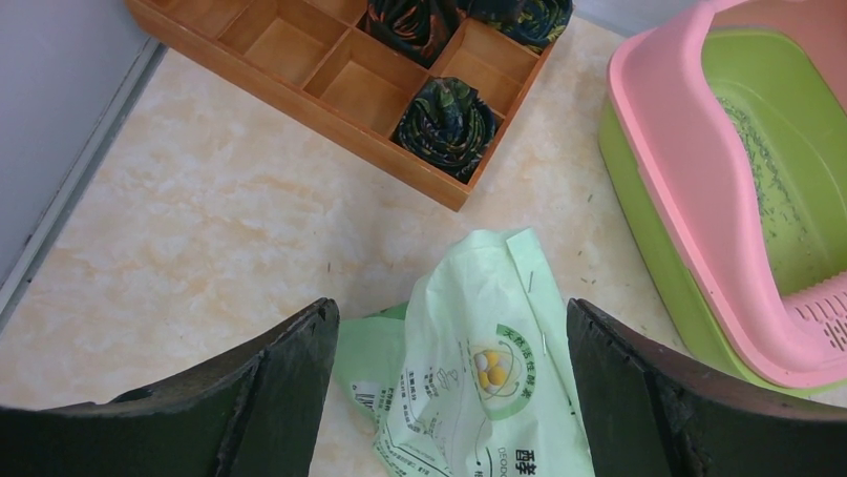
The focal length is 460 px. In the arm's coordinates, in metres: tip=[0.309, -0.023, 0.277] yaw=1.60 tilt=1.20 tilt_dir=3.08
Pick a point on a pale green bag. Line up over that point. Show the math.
Pale green bag: at (451, 368)
Going straight down, the gripper lands at: (396, 359)
Error right in the picture ≈ 0.029 m
Error up in the picture ≈ -0.009 m
Picture right, in the arm's axes = (cos(yaw), sin(yaw)) = (cos(1.60), sin(1.60)) = (-0.029, 1.000)
Picture up, in the arm's axes = (-sin(yaw), cos(yaw)) = (-1.000, -0.029)
Move = error right · picture right + error up · picture up = 0.029 · (-0.029, 1.000) + (-0.009) · (-1.000, -0.029) = (0.008, 0.029) m
Goal = tip + move = (0.309, -0.023) + (0.008, 0.029) = (0.317, 0.006) m
Distance to move = √(0.008² + 0.029²) = 0.030 m
Lined up to begin with (within 0.02 m)? 0.030 ≥ 0.02, so no
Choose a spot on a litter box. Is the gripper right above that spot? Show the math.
Litter box: at (726, 123)
Going straight down, the gripper lands at: (396, 359)
Error right in the picture ≈ 0.241 m
Error up in the picture ≈ 0.177 m
Picture right, in the arm's axes = (cos(yaw), sin(yaw)) = (cos(1.60), sin(1.60)) = (-0.029, 1.000)
Picture up, in the arm's axes = (-sin(yaw), cos(yaw)) = (-1.000, -0.029)
Move = error right · picture right + error up · picture up = 0.241 · (-0.029, 1.000) + 0.177 · (-1.000, -0.029) = (-0.184, 0.236) m
Goal = tip + move = (0.309, -0.023) + (-0.184, 0.236) = (0.125, 0.213) m
Distance to move = √((-0.184)² + 0.236²) = 0.299 m
Lined up (within 0.02 m)? 0.299 ≥ 0.02, so no
